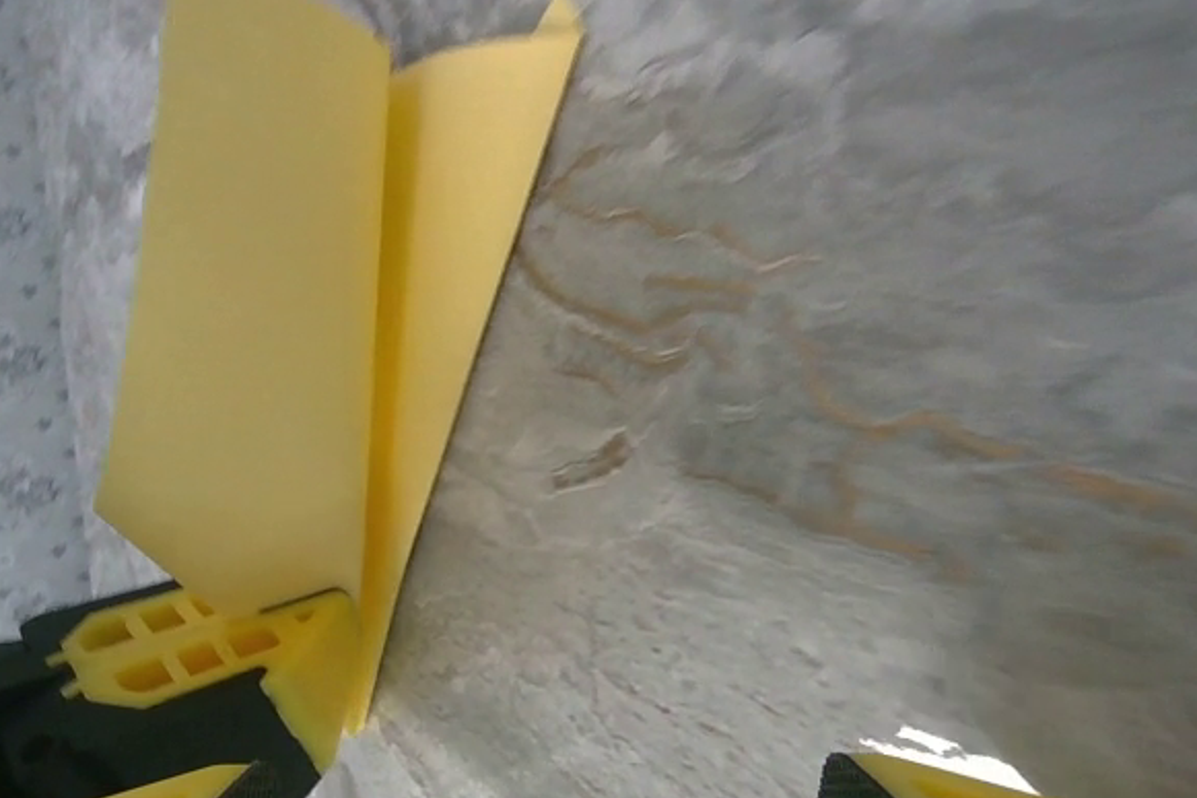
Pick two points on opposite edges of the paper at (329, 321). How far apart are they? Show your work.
Real size ≈ 6.9 cm
Endpoints: (140, 261), (470, 366)
Size in the image = √((470 − 140)² + (366 − 261)²) = 346 px
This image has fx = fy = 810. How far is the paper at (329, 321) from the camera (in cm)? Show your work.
Distance from the camera = focal length × real size / size in the image = 810 × 6.9 / 346 = 16.2 cm
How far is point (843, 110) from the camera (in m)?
0.105
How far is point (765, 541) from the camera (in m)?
0.123
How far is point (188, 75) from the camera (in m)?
0.140
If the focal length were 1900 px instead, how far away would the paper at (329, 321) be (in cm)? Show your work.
Distance from the camera = focal length × real size / size in the image = 1900 × 6.9 / 346 = 37.9 cm
